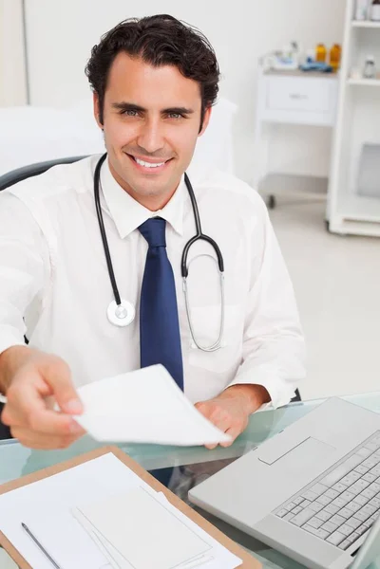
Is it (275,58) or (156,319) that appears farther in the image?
(275,58)

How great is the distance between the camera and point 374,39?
4074mm

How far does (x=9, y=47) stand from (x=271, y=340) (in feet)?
12.2

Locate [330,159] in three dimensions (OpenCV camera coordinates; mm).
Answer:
(840, -748, 4492)

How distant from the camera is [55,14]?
4617 millimetres

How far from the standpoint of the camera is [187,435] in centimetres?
62

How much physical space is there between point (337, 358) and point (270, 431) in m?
1.65

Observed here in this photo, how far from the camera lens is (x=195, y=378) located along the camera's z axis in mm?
1385

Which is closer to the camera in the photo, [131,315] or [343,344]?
[131,315]

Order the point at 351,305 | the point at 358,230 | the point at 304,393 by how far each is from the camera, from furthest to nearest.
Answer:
the point at 358,230
the point at 351,305
the point at 304,393

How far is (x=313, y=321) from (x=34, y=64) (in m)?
2.76

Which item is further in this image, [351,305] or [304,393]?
[351,305]

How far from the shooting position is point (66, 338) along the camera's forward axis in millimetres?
1319

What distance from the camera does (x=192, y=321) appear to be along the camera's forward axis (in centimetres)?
137

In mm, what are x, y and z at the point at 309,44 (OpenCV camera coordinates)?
(680, -1374, 4277)

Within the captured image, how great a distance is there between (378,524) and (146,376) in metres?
0.28

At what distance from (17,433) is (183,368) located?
25.6 inches

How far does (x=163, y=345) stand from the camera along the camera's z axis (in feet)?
4.19

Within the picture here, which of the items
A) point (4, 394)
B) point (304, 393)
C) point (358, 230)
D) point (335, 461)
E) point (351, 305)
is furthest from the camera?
point (358, 230)

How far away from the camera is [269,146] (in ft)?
15.0

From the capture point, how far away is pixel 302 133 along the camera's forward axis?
14.7 feet

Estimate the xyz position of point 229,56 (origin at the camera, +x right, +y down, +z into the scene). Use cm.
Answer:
(23, -136, 446)

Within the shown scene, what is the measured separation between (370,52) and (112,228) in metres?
3.24
